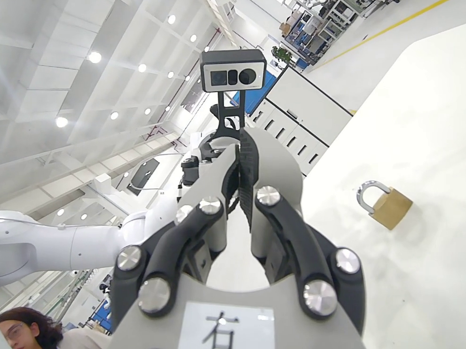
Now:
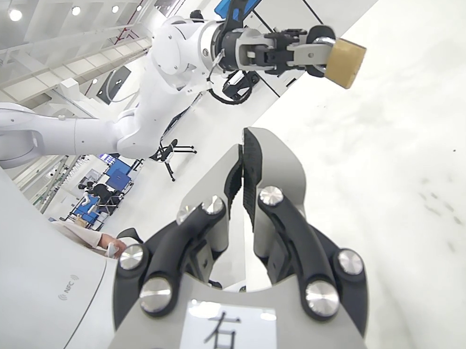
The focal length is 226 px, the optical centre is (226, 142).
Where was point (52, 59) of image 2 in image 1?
[89, 157]
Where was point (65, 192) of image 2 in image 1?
[87, 293]
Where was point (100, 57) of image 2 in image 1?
[132, 152]
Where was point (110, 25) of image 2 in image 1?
[143, 124]
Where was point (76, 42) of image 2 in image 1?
[112, 141]
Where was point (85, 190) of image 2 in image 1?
[107, 290]
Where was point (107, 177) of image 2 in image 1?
hidden
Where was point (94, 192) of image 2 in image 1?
hidden
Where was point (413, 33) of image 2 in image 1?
[445, 90]
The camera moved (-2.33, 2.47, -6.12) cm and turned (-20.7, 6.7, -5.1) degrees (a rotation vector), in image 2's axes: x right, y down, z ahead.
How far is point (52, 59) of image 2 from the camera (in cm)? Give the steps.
In image 1: (89, 157)
Lens distortion: too large to triangulate
Depth by eye ≈ 453.0 cm
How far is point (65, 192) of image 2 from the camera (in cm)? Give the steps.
In image 1: (87, 293)
Lens distortion: too large to triangulate
Depth by eye ≈ 432.9 cm
